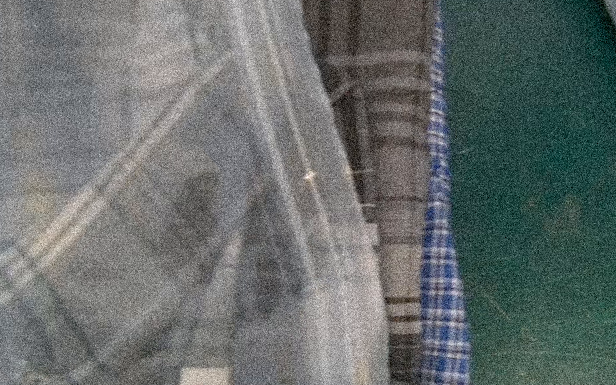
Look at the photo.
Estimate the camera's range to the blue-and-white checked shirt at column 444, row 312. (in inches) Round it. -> 6 in
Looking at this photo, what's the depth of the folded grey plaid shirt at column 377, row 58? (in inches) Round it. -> 6 in
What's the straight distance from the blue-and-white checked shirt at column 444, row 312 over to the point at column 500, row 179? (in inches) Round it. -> 2 in
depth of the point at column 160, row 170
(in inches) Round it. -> 6 in
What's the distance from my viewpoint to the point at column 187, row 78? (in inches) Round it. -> 6 in
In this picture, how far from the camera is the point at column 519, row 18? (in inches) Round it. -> 7 in
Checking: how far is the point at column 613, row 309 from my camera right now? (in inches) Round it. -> 6 in
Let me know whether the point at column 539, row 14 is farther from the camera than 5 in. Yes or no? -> yes
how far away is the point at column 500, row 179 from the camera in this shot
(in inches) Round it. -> 6 in
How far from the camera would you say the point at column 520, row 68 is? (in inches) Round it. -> 7 in
